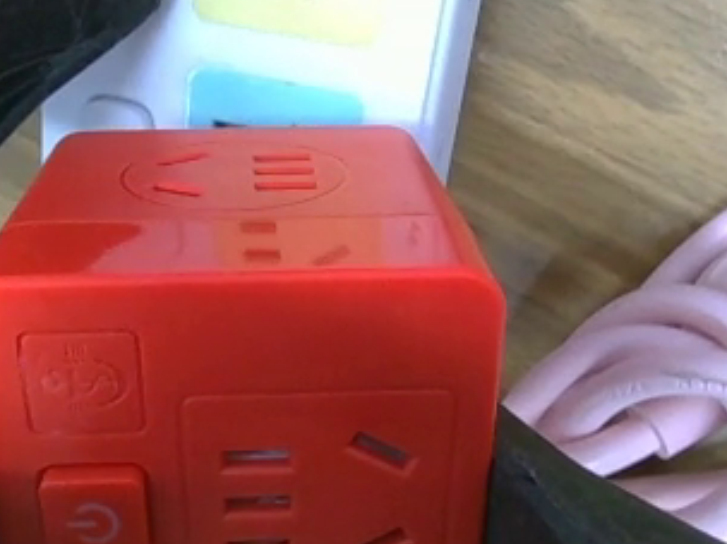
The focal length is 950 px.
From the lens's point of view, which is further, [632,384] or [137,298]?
[632,384]

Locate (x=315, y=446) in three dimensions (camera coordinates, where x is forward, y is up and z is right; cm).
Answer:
(10.7, -2.0, -0.6)

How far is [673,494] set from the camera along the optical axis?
0.170 m

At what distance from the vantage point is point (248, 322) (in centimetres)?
10.0

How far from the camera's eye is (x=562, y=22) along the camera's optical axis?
7.12 inches

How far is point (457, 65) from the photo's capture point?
0.563ft

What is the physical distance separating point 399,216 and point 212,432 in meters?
0.034

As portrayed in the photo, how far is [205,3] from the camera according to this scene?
0.166m

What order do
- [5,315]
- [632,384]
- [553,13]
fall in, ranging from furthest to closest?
[553,13], [632,384], [5,315]

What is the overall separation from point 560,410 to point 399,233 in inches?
2.91

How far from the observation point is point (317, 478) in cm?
10.8

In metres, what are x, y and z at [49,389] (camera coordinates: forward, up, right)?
(0.101, -0.013, -0.034)

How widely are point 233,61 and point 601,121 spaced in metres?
0.071

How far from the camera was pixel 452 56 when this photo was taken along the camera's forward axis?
6.47 inches

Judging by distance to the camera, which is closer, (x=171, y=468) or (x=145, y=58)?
(x=171, y=468)

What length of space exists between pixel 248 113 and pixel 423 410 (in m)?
0.083

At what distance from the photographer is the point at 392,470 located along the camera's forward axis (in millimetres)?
109

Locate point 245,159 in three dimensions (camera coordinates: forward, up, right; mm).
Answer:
(135, 16, -17)

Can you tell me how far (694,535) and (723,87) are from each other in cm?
10.9

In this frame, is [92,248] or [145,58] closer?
[92,248]

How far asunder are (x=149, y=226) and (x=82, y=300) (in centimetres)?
1.5

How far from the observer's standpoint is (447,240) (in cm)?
10.8

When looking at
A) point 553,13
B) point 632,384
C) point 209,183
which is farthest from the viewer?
point 553,13
